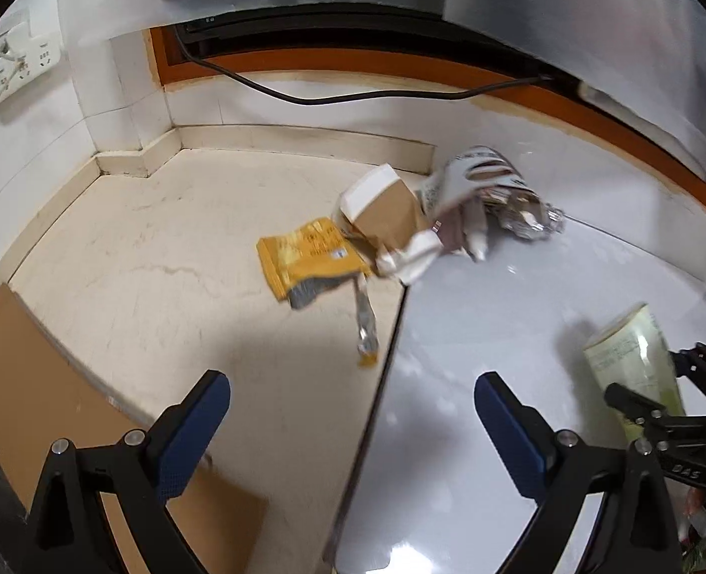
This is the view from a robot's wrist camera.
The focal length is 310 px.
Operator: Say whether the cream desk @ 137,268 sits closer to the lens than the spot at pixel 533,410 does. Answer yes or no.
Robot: No.
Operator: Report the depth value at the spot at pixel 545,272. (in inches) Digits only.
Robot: 10.3
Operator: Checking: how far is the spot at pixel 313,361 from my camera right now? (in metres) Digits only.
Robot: 0.206
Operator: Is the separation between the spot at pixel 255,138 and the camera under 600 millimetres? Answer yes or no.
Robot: Yes.
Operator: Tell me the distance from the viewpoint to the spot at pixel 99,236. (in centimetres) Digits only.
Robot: 29.0
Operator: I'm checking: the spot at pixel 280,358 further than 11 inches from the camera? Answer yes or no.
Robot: No.
